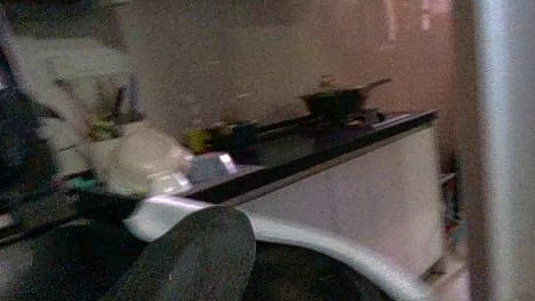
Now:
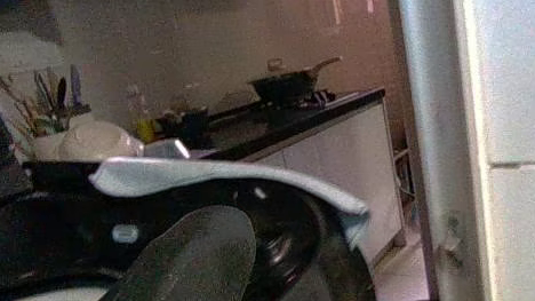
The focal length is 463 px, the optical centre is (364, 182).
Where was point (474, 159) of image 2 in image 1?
out of view
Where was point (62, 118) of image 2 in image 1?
[118, 124]
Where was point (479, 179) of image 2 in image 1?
out of view
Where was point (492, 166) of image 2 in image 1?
out of view
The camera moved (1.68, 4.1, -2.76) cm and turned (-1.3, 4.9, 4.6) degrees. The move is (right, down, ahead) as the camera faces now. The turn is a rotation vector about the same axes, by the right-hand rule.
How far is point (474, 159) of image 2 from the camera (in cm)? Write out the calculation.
Match in image 1: out of view, so can't triangulate
Depth ≈ 36.9 cm
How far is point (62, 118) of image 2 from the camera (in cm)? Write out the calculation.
Match in image 1: (118, 124)
Lens distortion: too large to triangulate
Depth ≈ 103.8 cm
